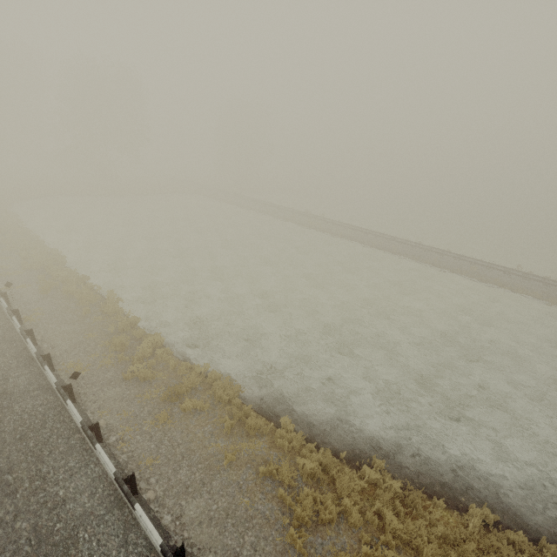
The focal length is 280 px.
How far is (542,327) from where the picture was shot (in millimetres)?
19312

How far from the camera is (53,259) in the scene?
57.8 feet

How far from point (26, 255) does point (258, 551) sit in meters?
21.1

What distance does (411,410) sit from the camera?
1129cm

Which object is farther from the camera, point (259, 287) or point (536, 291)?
point (536, 291)

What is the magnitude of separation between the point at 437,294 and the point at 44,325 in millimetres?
25587

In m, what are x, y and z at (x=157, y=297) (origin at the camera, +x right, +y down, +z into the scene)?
(-7.42, 1.14, 17.02)

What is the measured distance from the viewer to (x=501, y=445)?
10.3 m

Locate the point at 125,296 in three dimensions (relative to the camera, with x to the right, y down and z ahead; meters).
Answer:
(-9.09, 1.06, 16.58)

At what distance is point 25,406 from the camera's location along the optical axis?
28.8 feet

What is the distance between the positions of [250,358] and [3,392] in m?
8.57

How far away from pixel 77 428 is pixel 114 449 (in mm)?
1380

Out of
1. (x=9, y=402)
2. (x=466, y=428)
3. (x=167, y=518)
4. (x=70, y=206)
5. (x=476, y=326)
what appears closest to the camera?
(x=167, y=518)

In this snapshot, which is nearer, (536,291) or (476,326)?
(476,326)

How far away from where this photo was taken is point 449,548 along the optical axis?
268 inches

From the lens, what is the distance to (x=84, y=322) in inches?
519

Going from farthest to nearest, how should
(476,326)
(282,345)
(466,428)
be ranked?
(476,326) → (282,345) → (466,428)
